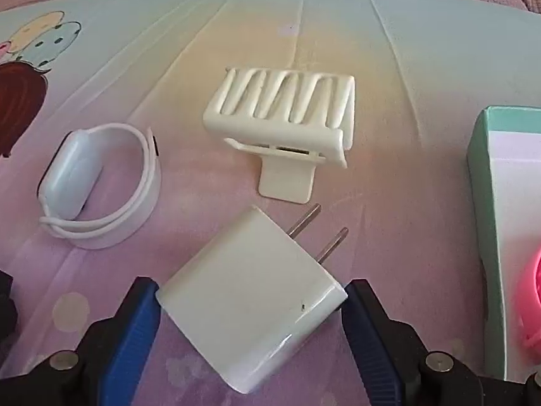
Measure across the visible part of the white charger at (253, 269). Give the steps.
Physical span ≈ 3.9 cm
Opposite edges: (218, 232), (311, 332)
Span in pixels = √((311 - 218)² + (332 - 232)²) = 137 px
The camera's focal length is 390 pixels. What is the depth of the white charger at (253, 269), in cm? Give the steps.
Distance from the camera = focal length · physical span / span in pixels = 390 · 3.9 / 137 = 11.1 cm
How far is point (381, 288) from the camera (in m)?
0.13
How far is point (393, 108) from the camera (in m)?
0.17
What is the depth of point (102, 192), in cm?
17.7
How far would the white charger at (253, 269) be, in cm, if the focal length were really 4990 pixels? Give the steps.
Distance from the camera = focal length · physical span / span in pixels = 4990 · 3.9 / 137 = 142.1 cm
